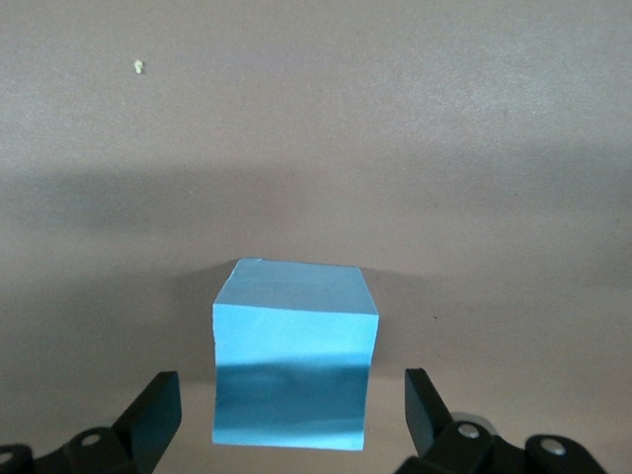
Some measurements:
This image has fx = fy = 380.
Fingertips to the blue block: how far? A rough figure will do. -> 3 cm.
